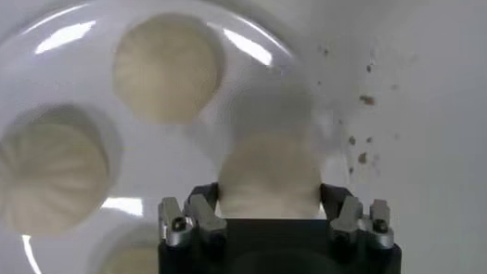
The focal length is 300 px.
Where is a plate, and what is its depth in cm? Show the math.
Position in the image: (75, 35)
Endpoints: (71, 7), (155, 222)
Span in pixels = √((155 - 71)² + (222 - 7)²) = 231 px
Actual span ≈ 20.2 cm
Distance from the camera = focal length · actual span / span in pixels = 300 · 20.2 / 231 = 26.2 cm
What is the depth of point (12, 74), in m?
0.240
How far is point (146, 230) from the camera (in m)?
0.273
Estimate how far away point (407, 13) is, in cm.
32.7
